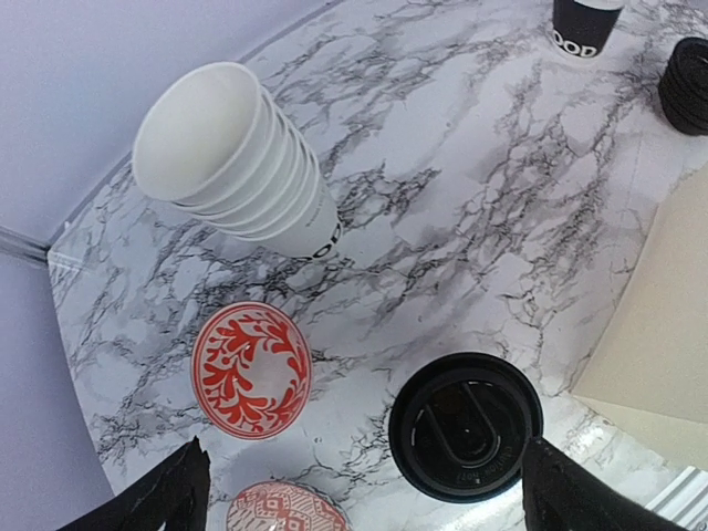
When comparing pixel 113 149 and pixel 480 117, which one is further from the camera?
pixel 113 149

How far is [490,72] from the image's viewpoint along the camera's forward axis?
36.2cm

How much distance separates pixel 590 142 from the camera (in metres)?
0.317

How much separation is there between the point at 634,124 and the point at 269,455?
20.09 inches

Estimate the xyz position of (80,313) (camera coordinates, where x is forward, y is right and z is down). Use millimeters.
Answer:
(430, -402, 58)

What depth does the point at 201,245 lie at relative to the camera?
39.5 cm

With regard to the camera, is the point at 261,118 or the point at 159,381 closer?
the point at 261,118

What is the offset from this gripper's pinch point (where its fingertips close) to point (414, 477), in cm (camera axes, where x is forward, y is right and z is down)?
(9.2, 2.8, 6.0)

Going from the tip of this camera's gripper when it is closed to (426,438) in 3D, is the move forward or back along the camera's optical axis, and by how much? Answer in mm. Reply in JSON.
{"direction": "forward", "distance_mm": 91}

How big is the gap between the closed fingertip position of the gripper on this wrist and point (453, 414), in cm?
10.6

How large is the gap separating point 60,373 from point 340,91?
1.863 feet

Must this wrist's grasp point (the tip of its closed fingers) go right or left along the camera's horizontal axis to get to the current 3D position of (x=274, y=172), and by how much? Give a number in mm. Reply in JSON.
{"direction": "left", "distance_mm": 49}

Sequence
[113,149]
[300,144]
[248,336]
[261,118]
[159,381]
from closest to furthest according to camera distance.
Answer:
1. [261,118]
2. [300,144]
3. [248,336]
4. [159,381]
5. [113,149]

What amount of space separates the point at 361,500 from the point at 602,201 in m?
0.356

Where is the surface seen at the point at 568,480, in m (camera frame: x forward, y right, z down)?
(0.066, 0.047, 0.047)

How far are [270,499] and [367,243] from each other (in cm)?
25.2

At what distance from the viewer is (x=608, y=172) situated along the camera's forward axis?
0.306m

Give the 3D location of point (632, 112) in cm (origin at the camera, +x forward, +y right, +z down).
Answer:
(31.2, 30.0, -17.8)

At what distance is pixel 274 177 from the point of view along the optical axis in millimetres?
200

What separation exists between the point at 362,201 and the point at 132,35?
1.242 ft

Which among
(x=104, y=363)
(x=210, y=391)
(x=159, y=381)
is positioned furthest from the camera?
(x=104, y=363)

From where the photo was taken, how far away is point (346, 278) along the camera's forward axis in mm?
345

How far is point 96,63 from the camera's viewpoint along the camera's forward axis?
1.146ft

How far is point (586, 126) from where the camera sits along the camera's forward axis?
0.321m

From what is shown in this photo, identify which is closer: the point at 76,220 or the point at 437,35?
the point at 437,35

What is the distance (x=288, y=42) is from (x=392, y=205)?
0.996 ft

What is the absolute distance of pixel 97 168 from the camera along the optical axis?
47.9 centimetres
